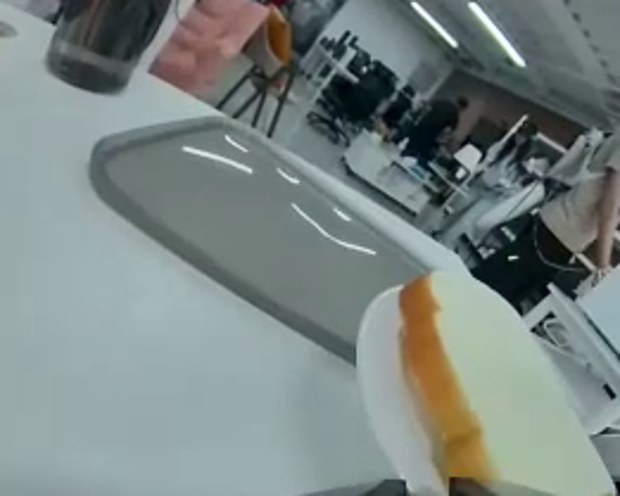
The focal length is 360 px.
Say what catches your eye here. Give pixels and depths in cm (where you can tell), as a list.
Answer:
- plate (262, 226): 29.8 cm
- bread (440, 390)

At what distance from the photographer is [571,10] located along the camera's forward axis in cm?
283.5

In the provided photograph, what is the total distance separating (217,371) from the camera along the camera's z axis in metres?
0.175

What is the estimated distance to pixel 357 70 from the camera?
16.715 ft

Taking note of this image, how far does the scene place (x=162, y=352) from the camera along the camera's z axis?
16.8cm

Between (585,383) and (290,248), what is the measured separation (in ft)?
5.156

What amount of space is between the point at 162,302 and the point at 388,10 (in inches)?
238.94

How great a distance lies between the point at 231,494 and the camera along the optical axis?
0.127 m

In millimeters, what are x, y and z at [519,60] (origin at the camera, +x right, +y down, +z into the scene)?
(2636, -2697, 4125)

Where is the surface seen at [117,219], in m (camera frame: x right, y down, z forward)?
(-0.116, -0.019, 0.221)

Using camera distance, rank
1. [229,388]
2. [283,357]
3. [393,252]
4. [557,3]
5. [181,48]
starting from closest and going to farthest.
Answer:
[229,388]
[283,357]
[393,252]
[181,48]
[557,3]

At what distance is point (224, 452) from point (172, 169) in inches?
8.42

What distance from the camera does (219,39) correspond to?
6.538 feet

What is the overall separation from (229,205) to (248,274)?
7.9cm

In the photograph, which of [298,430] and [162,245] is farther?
[162,245]

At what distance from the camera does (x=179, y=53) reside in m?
1.849

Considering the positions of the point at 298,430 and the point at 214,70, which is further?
the point at 214,70

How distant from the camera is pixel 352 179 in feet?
12.270
